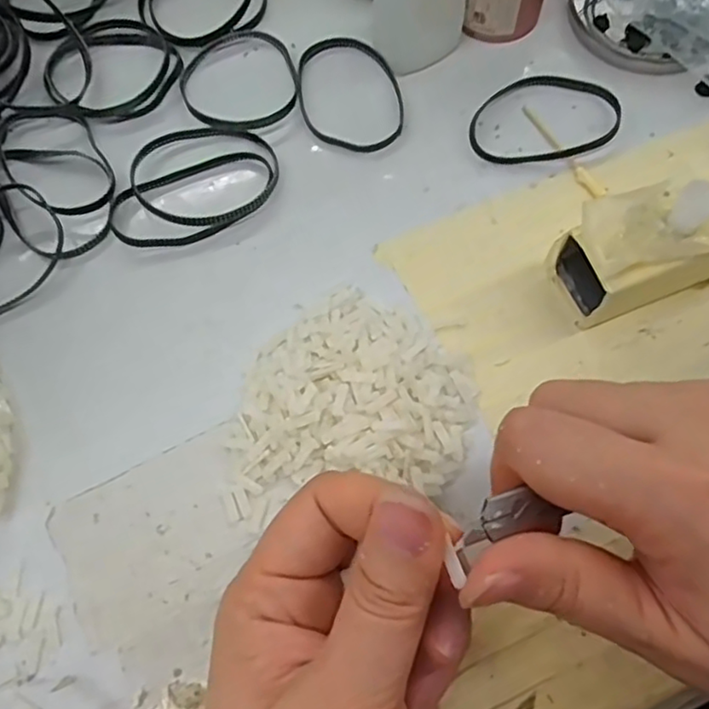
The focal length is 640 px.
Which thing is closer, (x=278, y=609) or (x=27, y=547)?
(x=278, y=609)

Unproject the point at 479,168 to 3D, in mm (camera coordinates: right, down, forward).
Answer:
(57, -84, 290)

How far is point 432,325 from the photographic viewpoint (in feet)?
0.854

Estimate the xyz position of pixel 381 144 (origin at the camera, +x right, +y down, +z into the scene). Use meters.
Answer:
(0.012, -0.097, 0.295)

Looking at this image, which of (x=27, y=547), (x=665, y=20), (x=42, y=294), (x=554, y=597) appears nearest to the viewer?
(x=554, y=597)

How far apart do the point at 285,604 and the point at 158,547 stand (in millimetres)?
81

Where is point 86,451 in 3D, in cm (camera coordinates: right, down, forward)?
(-10.4, 3.8, 24.9)

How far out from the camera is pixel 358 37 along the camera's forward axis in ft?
1.031

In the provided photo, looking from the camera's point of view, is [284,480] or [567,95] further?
[567,95]

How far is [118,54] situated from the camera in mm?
317

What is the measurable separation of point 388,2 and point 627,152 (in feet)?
0.418

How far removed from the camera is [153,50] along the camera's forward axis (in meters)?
0.315

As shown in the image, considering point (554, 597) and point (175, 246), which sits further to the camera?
point (175, 246)

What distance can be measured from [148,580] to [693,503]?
17.8 centimetres

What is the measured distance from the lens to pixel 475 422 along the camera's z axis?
0.244 meters

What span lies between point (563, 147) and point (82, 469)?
249 millimetres

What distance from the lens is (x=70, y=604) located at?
0.740 ft

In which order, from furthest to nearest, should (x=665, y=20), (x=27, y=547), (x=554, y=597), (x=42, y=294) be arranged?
(x=665, y=20)
(x=42, y=294)
(x=27, y=547)
(x=554, y=597)

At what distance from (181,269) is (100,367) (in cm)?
5.3

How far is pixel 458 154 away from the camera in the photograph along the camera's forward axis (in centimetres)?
29.2

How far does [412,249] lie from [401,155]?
0.049 metres

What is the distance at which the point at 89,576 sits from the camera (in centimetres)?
22.9

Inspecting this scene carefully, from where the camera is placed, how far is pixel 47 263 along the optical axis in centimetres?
27.5
